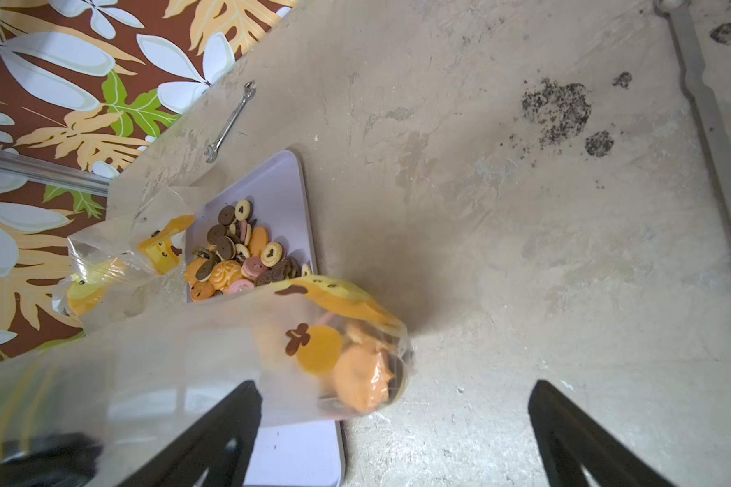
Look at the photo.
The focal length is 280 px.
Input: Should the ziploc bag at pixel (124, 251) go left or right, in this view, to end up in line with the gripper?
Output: Right
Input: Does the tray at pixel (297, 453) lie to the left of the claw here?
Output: Yes
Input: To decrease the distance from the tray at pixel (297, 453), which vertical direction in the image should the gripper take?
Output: Down
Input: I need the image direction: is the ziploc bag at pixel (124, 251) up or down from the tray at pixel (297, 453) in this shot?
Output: Up
